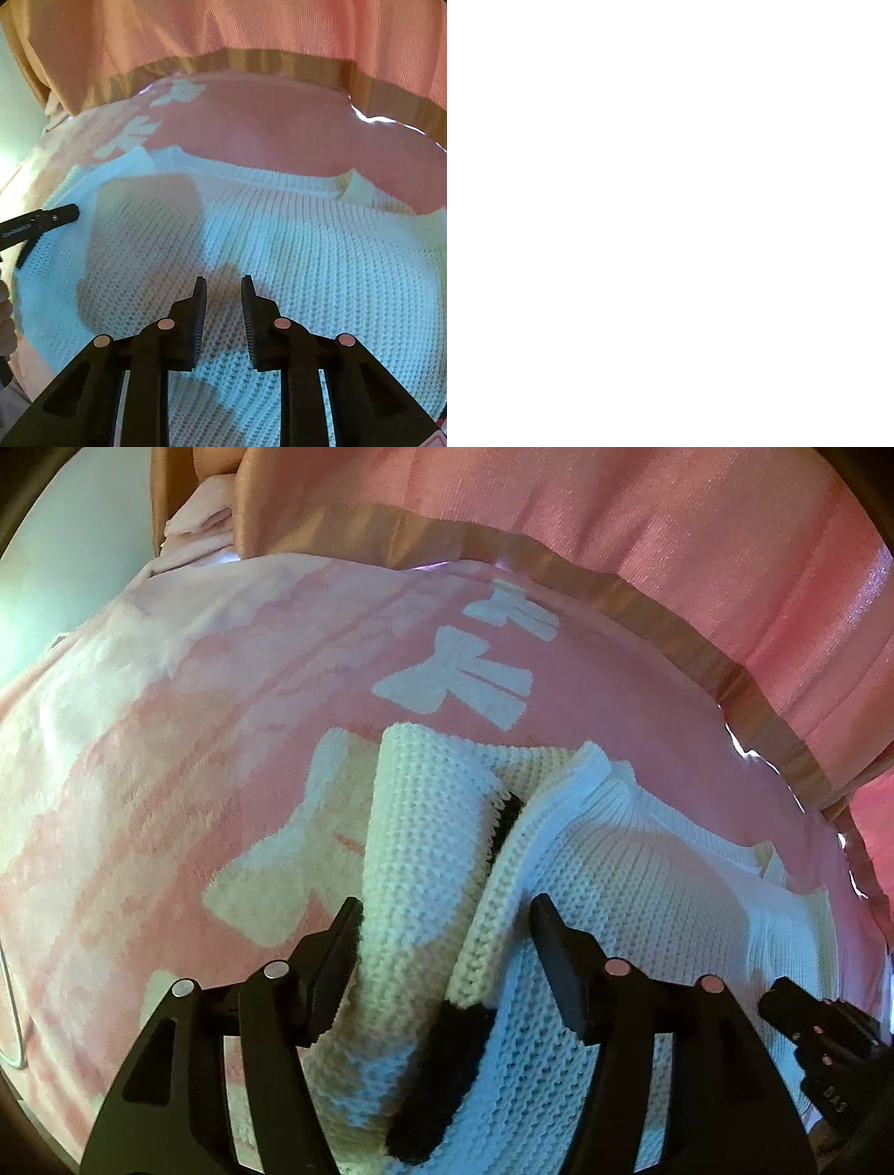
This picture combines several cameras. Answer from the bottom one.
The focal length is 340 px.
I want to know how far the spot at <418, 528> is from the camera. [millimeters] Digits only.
242
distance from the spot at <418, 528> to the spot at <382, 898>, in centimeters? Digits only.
32.4
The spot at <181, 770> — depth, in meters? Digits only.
0.134
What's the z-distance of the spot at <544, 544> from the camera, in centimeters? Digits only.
24.8
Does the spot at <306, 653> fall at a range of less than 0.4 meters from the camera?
Yes.
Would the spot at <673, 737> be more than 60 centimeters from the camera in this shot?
No.
